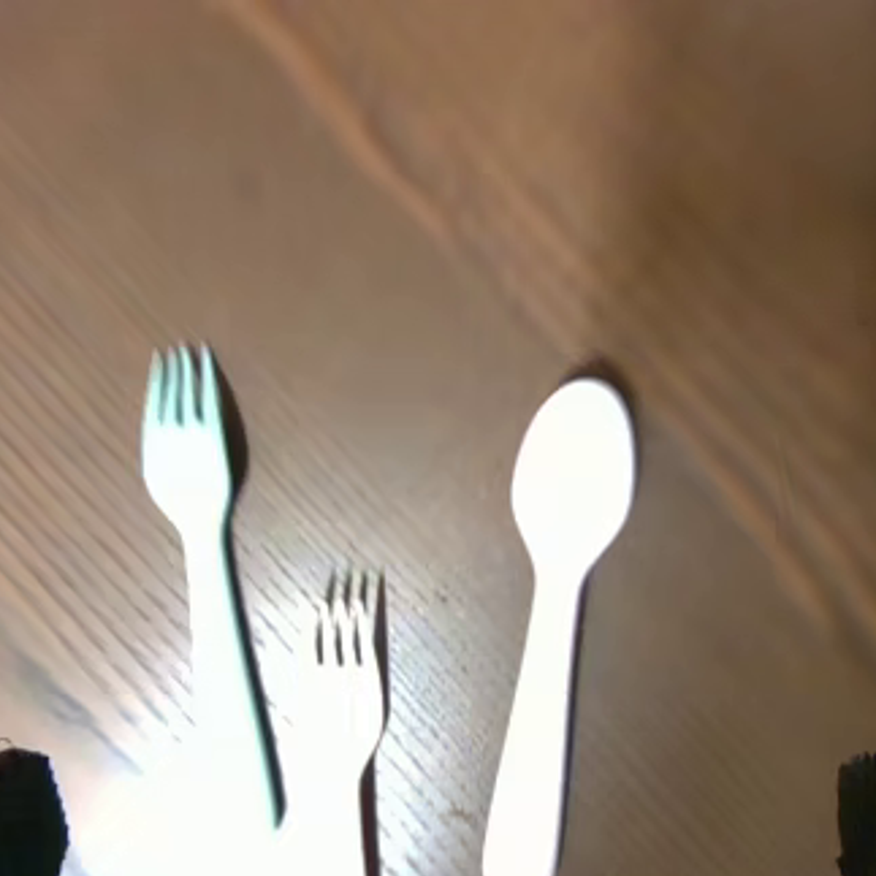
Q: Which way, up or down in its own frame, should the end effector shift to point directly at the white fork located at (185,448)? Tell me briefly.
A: Shift down.
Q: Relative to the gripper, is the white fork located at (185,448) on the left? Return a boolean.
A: True
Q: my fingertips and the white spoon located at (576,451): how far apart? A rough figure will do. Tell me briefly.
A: Measured from the fingertips, the white spoon is 170mm away.
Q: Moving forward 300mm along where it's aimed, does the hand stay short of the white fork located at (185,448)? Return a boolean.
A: False
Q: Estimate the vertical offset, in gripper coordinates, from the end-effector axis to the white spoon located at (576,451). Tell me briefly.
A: Go 30mm down.
